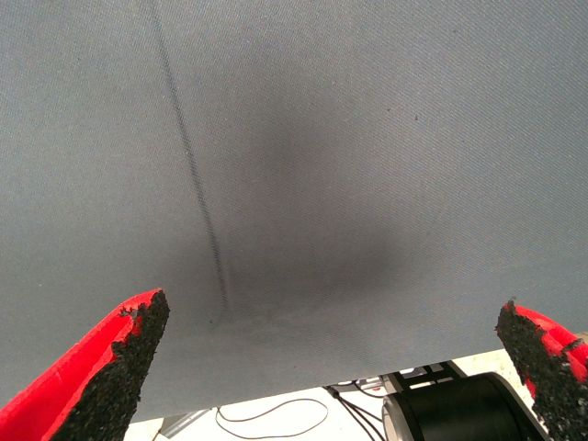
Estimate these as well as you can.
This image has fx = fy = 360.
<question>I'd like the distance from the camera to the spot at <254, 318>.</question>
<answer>Approx. 200 millimetres.</answer>
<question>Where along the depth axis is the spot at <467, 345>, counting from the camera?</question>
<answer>Approx. 229 millimetres.</answer>
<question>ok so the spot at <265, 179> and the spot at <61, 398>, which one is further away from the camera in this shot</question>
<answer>The spot at <265, 179>.</answer>
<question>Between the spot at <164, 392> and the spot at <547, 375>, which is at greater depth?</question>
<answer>The spot at <164, 392>.</answer>
